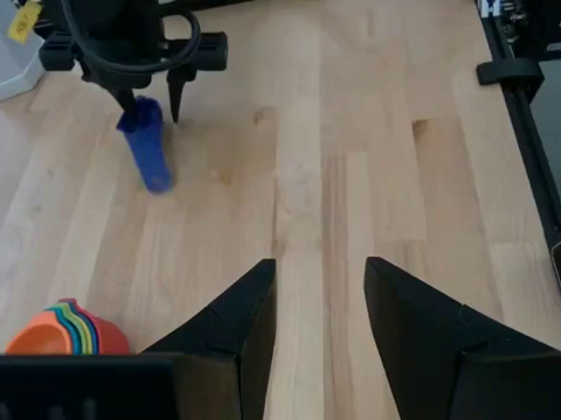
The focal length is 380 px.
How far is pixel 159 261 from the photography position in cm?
38.0

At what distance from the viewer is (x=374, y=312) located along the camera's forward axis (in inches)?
3.72

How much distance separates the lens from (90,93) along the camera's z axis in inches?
20.81

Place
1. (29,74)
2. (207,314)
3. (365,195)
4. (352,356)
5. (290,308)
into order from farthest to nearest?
(29,74)
(365,195)
(290,308)
(352,356)
(207,314)

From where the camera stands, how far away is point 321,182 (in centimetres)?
38.2

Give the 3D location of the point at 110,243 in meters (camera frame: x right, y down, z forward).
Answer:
(-0.181, 0.035, 0.404)

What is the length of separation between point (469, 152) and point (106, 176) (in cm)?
39.7

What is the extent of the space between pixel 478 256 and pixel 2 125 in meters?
0.623

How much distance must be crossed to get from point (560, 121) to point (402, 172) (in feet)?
4.348

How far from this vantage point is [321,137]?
0.408m

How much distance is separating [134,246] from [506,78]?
0.422 metres

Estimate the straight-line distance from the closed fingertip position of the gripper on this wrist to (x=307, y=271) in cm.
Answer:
23.5

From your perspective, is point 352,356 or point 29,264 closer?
point 352,356

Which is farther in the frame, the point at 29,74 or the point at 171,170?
the point at 29,74

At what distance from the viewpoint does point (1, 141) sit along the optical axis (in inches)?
20.53

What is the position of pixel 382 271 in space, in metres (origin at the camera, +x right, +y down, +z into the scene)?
(0.026, 0.015, 0.094)

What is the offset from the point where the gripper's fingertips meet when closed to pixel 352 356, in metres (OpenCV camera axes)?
(0.045, 0.097, 0.191)

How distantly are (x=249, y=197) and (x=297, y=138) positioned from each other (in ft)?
0.281

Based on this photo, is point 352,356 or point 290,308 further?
point 290,308

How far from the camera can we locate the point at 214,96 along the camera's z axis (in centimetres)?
47.2

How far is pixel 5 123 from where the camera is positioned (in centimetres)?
53.9

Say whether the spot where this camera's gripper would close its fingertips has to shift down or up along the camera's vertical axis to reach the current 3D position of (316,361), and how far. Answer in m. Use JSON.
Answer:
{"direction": "down", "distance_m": 0.103}

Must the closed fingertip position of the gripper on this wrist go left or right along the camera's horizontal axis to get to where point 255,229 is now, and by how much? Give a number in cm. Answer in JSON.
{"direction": "left", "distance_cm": 3.7}

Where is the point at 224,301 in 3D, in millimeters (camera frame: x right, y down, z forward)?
(-11, 19, 77)

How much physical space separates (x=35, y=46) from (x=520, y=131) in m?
0.635

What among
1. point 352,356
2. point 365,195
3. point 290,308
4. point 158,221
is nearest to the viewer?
point 352,356

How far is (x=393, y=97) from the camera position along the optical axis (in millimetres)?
412
